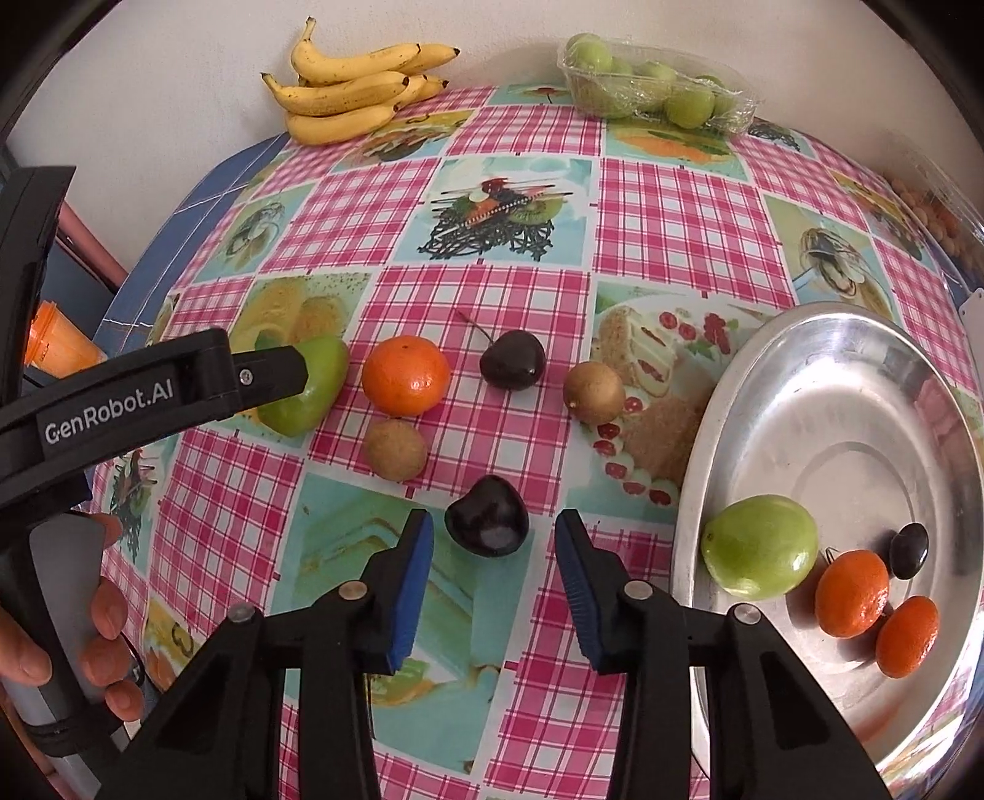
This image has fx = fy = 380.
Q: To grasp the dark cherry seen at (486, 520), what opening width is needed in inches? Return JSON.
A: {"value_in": 1.1}
